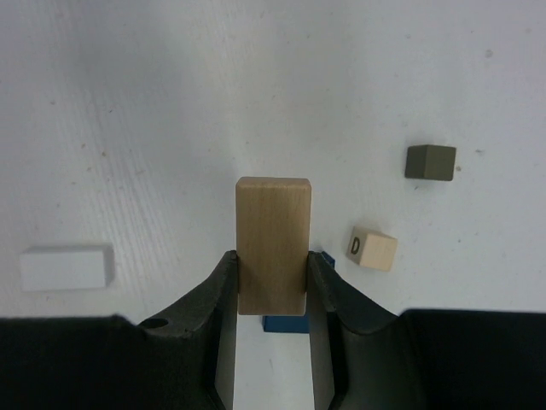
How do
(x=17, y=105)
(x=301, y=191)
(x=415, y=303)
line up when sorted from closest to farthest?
(x=301, y=191), (x=17, y=105), (x=415, y=303)

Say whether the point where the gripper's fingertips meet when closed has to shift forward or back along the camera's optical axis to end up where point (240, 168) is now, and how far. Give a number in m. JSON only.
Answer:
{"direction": "forward", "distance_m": 0.122}

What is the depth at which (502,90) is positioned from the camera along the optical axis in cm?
30.1

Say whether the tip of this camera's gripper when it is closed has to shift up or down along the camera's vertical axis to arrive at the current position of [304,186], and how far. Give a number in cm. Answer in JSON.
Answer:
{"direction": "up", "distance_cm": 2.7}

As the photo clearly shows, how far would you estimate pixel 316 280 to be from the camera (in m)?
0.105

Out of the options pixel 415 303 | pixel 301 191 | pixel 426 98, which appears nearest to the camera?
pixel 301 191

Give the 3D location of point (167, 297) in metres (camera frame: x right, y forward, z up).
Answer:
(-0.093, 0.278, -0.072)

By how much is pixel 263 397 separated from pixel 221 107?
26.0 cm

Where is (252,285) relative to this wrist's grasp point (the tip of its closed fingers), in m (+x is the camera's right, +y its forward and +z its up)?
(-0.010, -0.014, -0.013)

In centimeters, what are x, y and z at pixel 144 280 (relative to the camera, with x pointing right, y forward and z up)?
(-11.0, 27.3, -5.7)

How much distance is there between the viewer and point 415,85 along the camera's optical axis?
28.7 cm

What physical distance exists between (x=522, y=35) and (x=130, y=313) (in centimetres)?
41.8

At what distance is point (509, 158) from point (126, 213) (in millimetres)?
344

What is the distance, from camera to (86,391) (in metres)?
0.031

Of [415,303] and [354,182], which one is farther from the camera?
[415,303]

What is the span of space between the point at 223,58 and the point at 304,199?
18.0 cm

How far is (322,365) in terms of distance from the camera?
88 millimetres

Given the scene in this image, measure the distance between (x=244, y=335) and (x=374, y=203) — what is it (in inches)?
6.44

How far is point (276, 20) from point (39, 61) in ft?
0.579

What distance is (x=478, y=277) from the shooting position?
323mm

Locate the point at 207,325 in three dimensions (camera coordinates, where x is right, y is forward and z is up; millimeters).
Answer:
(-15, 70, -24)

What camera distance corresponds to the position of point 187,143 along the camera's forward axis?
0.262 meters

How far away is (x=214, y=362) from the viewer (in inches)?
2.88

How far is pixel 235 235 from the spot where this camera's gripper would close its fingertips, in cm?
13.5

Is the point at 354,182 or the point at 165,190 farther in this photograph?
the point at 354,182

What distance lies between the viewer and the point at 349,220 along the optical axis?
294 mm
